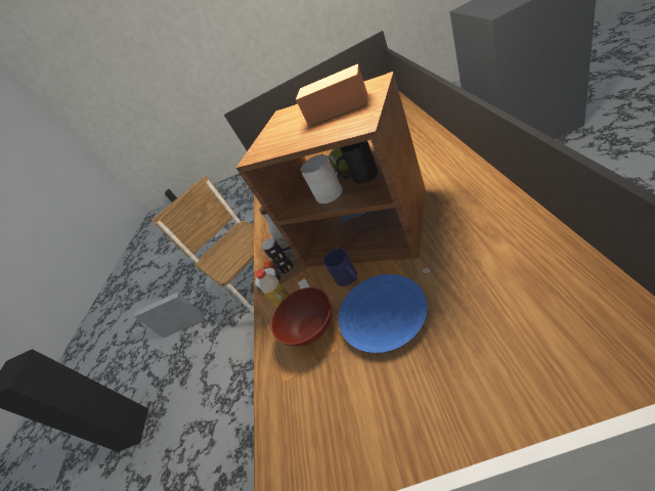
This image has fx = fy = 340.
please estimate depth for the mug @ (321,178)
Answer in a sentence.
Answer: Its depth is about 36.8 inches.
I want to know how far the mug @ (321,178) is from the bowl @ (302,317). Tell me briefly.
Answer: approx 16.2 inches
How much farther into the scene does pixel (559,87) lie than the bowl @ (302,317)? Answer in a sentence.
Answer: Pixel (559,87) sits 42.6 inches further back.
Distance of pixel (411,400) from the lens? Answer in a sentence.
Answer: It's about 28.8 inches away.
Can you measure pixel (411,400) to pixel (178,372)? Answer in a sentence.
Answer: It comes to 77.5 inches.
Is pixel (409,313) more remote from the camera than pixel (508,5)?
Answer: No.
